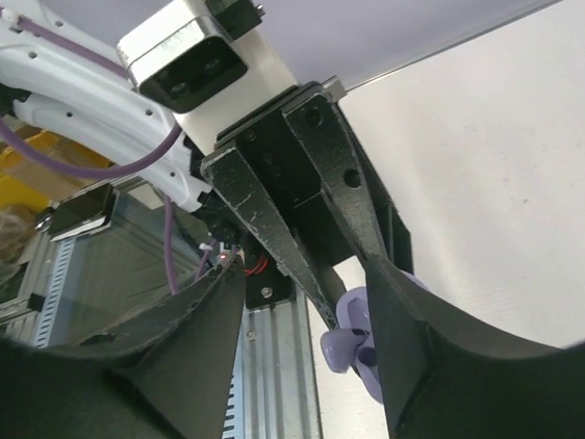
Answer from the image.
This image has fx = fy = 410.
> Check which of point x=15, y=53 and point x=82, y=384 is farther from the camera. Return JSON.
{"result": "point x=15, y=53"}
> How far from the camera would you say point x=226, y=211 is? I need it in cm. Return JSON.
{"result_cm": 44.9}
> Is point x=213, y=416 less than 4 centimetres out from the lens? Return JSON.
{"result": false}
